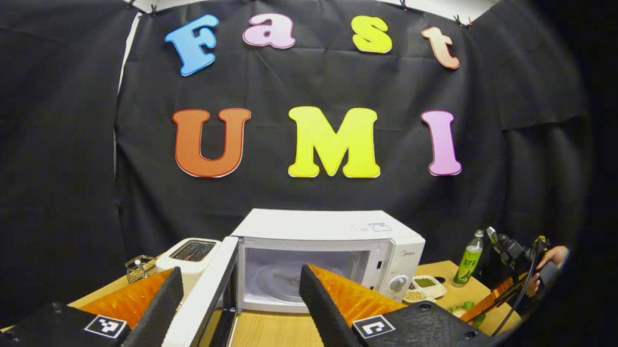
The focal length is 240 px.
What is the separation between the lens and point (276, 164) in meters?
0.841

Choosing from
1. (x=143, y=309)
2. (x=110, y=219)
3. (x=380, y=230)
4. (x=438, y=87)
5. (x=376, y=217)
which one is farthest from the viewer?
(x=438, y=87)

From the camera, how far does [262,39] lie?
0.817 m

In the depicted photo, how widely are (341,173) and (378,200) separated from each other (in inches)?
7.14

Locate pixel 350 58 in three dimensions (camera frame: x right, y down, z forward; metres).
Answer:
(0.201, -0.526, 0.858)

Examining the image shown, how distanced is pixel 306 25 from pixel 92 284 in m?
1.595

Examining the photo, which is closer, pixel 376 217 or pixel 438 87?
pixel 376 217

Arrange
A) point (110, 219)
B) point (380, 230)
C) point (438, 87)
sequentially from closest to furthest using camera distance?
point (380, 230)
point (110, 219)
point (438, 87)

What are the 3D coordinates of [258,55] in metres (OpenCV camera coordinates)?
(-0.172, -0.537, 0.818)

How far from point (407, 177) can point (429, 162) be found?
126 millimetres

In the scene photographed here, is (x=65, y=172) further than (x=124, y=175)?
No

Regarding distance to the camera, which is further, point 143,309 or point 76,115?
point 76,115

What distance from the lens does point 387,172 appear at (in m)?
0.858

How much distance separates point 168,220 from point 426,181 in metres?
1.053

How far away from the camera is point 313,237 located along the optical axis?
45.5 centimetres

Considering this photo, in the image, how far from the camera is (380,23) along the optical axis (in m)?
0.860

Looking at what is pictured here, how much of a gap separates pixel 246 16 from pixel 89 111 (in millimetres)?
826

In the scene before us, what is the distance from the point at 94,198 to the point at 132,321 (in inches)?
38.04

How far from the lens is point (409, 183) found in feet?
2.822

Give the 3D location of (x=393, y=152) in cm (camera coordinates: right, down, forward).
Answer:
(32.8, -8.7, 86.2)

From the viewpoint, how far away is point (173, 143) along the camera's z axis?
80.0 centimetres

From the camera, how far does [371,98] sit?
0.866 meters

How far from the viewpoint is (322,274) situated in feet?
0.464
